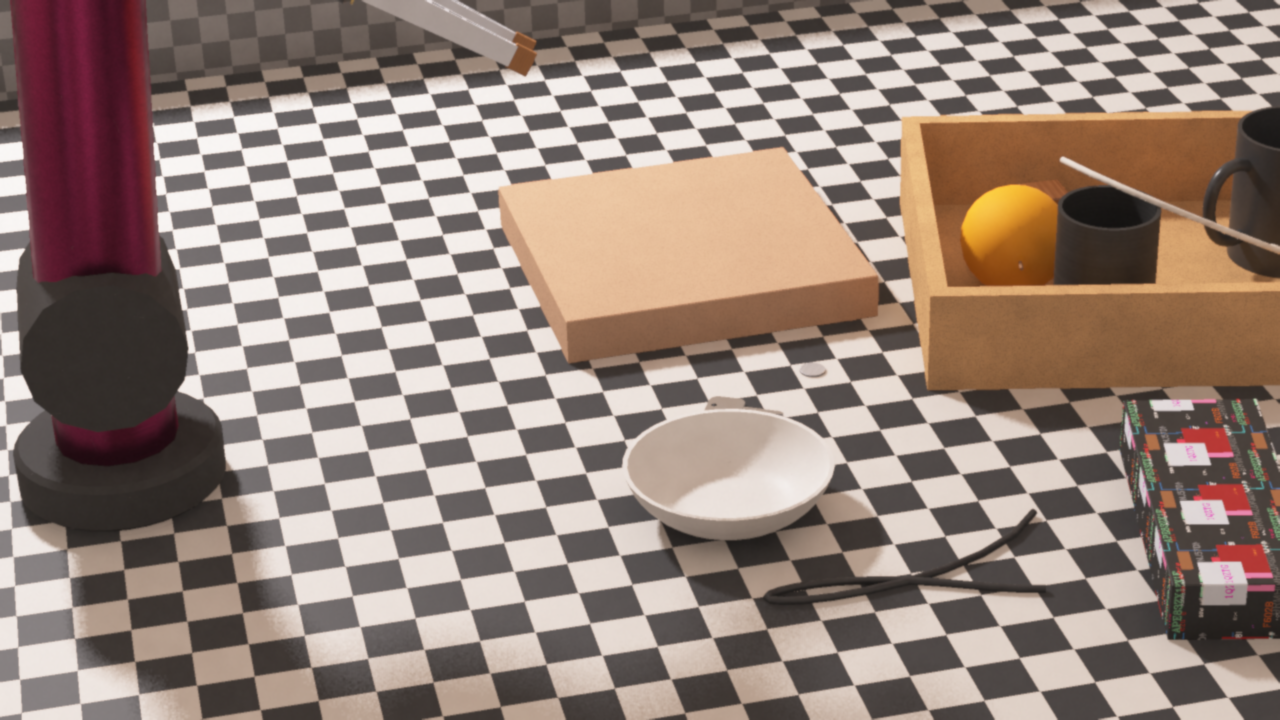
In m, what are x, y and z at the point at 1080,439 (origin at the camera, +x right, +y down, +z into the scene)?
(0.300, 0.054, 1.827)

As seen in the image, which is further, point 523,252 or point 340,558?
point 523,252

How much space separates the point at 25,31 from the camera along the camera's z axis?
162.8 cm

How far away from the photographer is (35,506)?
176.9cm

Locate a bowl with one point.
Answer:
(728, 472)

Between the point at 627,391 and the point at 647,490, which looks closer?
the point at 647,490

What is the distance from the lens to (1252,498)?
1682mm

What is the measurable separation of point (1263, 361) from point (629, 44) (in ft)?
2.565

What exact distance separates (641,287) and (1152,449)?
0.415m

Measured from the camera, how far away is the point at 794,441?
1784 mm

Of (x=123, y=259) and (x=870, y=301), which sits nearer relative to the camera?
(x=123, y=259)

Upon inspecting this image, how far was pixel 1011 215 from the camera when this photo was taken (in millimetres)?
1958

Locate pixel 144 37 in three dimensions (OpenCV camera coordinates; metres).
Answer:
(-0.306, -0.199, 1.659)

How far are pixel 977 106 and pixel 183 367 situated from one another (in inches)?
33.70

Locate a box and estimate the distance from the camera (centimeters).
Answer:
(684, 254), 200.6 centimeters

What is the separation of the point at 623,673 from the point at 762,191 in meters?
0.592

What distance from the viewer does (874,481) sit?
5.865 ft

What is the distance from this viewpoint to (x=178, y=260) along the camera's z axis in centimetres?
209.7

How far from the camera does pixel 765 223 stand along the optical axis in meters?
2.047
